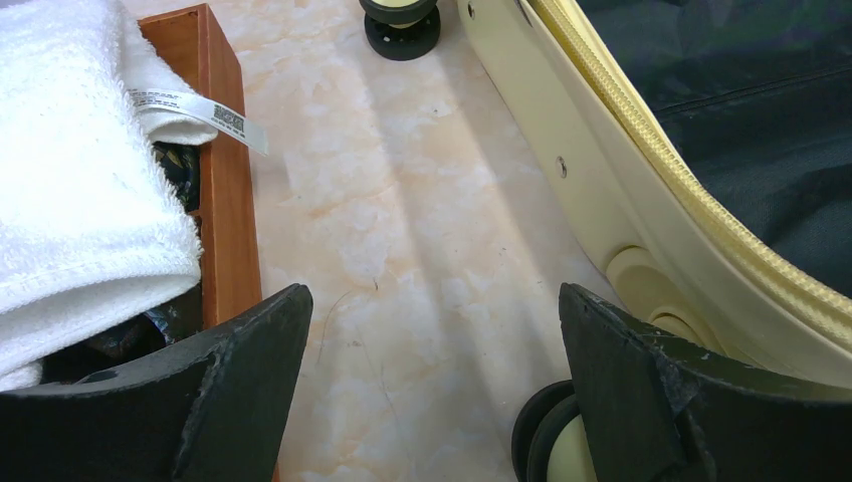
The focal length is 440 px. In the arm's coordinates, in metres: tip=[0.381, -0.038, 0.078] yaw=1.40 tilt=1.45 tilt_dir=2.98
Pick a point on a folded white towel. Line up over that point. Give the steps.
Folded white towel: at (70, 181)
Spot straight below the gripper: (446, 356)
Error right in the image ≈ -0.115 m
Error up in the image ≈ 0.028 m
Image right, in the arm's axes = (cos(yaw), sin(yaw)) = (cos(1.40), sin(1.40)) = (0.170, 0.985)
Image up, in the arm's axes = (-sin(yaw), cos(yaw)) = (-0.985, 0.170)
Move = error right × image right + error up × image up = -0.115 × (0.170, 0.985) + 0.028 × (-0.985, 0.170) = (-0.047, -0.109) m
Goal = tip + move = (0.381, -0.038) + (-0.047, -0.109) = (0.334, -0.147) m
Distance to move = √((-0.047)² + (-0.109)²) = 0.119 m
Lined up before the move (within 0.02 m)? 0.119 ≥ 0.02, so no
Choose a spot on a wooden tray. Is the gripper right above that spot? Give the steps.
Wooden tray: at (226, 202)
Spot straight below the gripper: (446, 356)
Error right in the image ≈ -0.105 m
Error up in the image ≈ 0.068 m
Image right, in the arm's axes = (cos(yaw), sin(yaw)) = (cos(1.40), sin(1.40)) = (0.170, 0.985)
Image up, in the arm's axes = (-sin(yaw), cos(yaw)) = (-0.985, 0.170)
Move = error right × image right + error up × image up = -0.105 × (0.170, 0.985) + 0.068 × (-0.985, 0.170) = (-0.085, -0.092) m
Goal = tip + move = (0.381, -0.038) + (-0.085, -0.092) = (0.296, -0.130) m
Distance to move = √((-0.085)² + (-0.092)²) = 0.125 m
Lined up (within 0.02 m)? 0.125 ≥ 0.02, so no
